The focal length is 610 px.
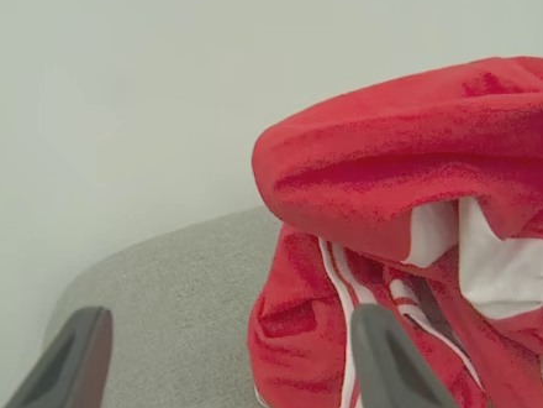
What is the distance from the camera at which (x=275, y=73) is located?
0.549 m

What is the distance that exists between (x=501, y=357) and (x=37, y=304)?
46.2cm

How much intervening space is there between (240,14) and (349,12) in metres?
0.098

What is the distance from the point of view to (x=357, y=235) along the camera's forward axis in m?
0.205

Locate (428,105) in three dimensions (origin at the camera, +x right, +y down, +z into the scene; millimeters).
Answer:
(48, -30, 193)

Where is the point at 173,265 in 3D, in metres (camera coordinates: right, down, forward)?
(-0.064, 0.039, 0.389)

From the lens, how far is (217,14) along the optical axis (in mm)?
512

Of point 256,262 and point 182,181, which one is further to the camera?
point 182,181

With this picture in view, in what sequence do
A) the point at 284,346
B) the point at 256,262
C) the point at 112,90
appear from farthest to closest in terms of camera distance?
the point at 112,90
the point at 256,262
the point at 284,346

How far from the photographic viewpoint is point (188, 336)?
0.317 meters

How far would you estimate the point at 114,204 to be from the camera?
1.791ft

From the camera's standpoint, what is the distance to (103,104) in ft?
1.670

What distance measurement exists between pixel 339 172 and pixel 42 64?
0.352m

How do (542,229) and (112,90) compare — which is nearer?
(542,229)

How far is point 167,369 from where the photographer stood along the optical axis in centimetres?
30.0

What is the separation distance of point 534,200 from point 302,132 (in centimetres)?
7.7

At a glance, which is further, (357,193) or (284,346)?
(284,346)

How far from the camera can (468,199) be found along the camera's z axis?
19.7 centimetres

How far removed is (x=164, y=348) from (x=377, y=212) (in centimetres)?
16.7

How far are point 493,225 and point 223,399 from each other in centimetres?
14.6

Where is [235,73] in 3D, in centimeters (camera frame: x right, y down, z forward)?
(-3.1, -10.9, 53.6)

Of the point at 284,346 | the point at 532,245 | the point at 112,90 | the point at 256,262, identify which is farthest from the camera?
the point at 112,90

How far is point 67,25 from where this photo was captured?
477mm
